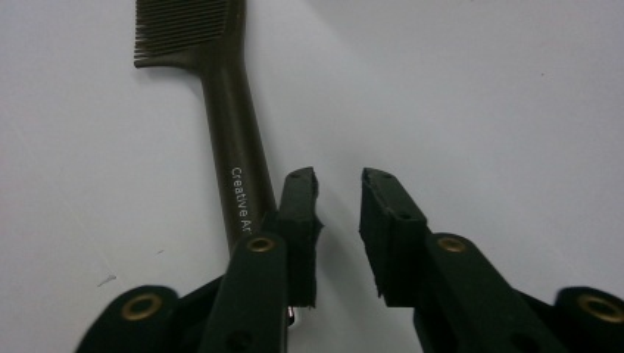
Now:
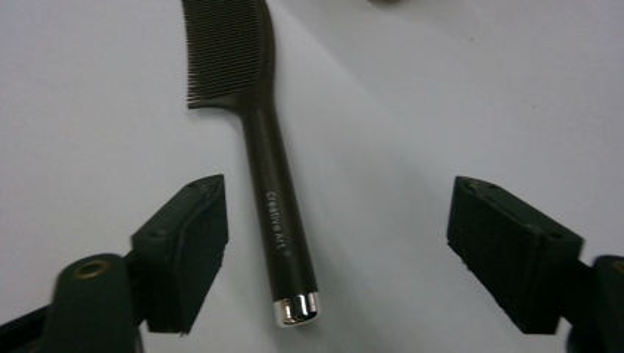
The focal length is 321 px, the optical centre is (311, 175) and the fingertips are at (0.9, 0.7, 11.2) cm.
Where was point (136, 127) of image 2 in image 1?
[67, 89]
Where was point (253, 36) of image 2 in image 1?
out of view
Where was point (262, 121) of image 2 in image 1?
[227, 82]
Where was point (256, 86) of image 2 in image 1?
[221, 41]
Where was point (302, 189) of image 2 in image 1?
[278, 167]
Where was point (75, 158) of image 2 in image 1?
out of view
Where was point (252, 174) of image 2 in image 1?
[213, 146]
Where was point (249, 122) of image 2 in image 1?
[211, 86]
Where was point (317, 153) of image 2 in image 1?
[295, 125]
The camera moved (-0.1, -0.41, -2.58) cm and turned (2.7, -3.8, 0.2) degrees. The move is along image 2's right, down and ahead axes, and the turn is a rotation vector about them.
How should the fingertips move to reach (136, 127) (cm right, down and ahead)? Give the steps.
Match in image 1: (67, 89)
Lens distortion: small
With the camera's turn undone = (67, 89) rotated by (-2.7, 3.8, -0.2) degrees = (101, 109)
Parallax in x = 101 - 136 = -35 px
Pixels from centre = 101 - 311 = -210 px
Depth = (focal length * move right - pixels from centre * move ahead) / parallax = (321 * (-0.1) - (-210) * (-2.58)) / (-35) = (-32.1 - 541.8) / (-35) = -573.9 / (-35) = 16.4 cm
Right of the camera = (x - centre x) * depth / focal length = (136 - 311) * 16.4 / 321 = -8.9 cm
Down from the camera = (y - centre y) * depth / focal length = (127 - 175) * 16.4 / 321 = -2.5 cm
Offset = (right, down, depth) - fingertips = (-8.9, -2.5, 16.4) - (0.9, 0.7, 11.2) = (-9.8, -3.2, 5.2) cm
Between the fingers? no
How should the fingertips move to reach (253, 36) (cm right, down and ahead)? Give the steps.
Match in image 1: out of view, so can't triangulate
Estimated depth ~ 18.3 cm
Right of the camera = (x - centre x) * depth / focal length = (253 - 311) * 18.3 / 321 = -3.3 cm
Down from the camera = (y - centre y) * depth / focal length = (36 - 175) * 18.3 / 321 = -7.9 cm
Offset = (right, down, depth) - fingertips = (-3.3, -7.9, 18.3) - (0.9, 0.7, 11.2) = (-4.2, -8.6, 7.1) cm
Between the fingers? no
